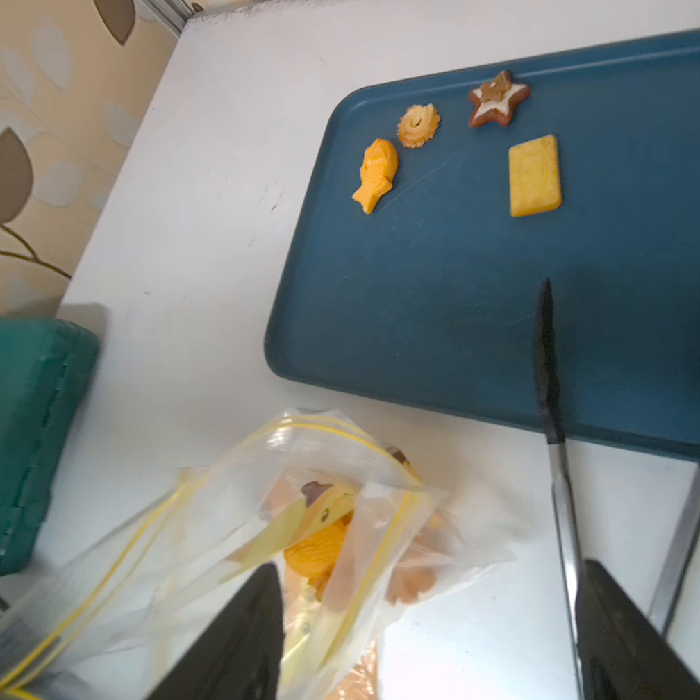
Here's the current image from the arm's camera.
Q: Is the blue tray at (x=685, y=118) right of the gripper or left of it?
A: For the blue tray at (x=685, y=118), it's right.
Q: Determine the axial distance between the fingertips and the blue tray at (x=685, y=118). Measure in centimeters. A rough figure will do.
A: Roughly 28 centimeters ahead of the tips.
